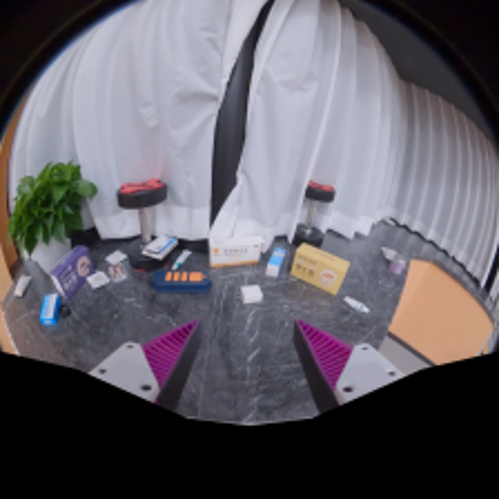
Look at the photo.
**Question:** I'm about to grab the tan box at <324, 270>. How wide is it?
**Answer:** 4.2 in

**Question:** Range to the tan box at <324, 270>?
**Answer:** 22.2 in

